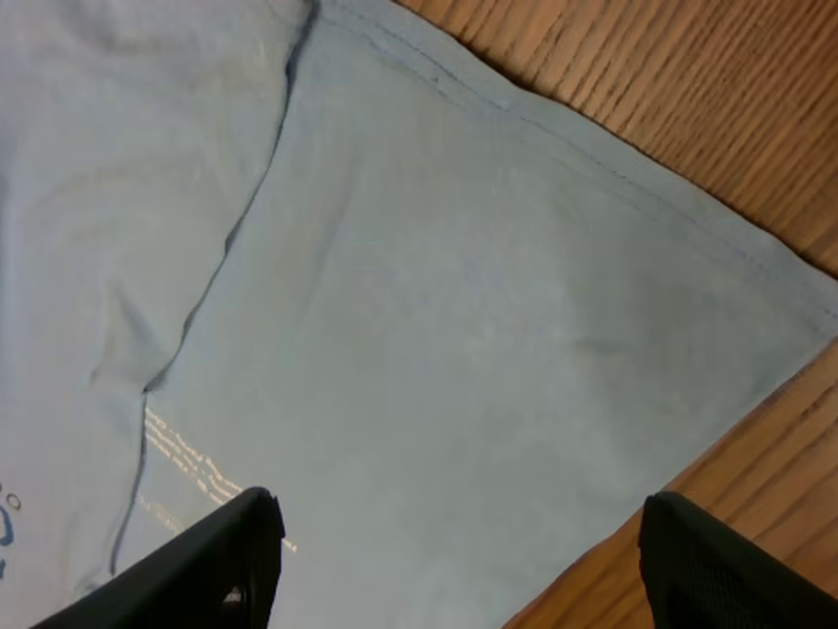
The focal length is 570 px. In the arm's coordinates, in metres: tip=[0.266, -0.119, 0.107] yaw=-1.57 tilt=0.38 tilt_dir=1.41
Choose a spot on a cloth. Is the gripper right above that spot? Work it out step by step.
Cloth: at (346, 289)
Spot straight below the gripper: (583, 300)
Offset right in the picture ≈ -0.097 m
Offset up in the picture ≈ -0.009 m
Picture right, in the arm's axes = (cos(yaw), sin(yaw)) = (cos(-1.57), sin(-1.57)) = (0.001, -1.000)
Picture up, in the arm's axes = (-sin(yaw), cos(yaw)) = (1.000, 0.001)
Move = offset right * picture right + offset up * picture up = -0.097 * (0.001, -1.000) + (-0.009) * (1.000, 0.001) = (-0.009, 0.097) m
Goal = tip + move = (0.266, -0.119) + (-0.009, 0.097) = (0.257, -0.022) m
Distance to move = sqrt((-0.009)^2 + 0.097^2) = 0.097 m
Lined up (within 0.02 m)? 0.097 >= 0.02, so no
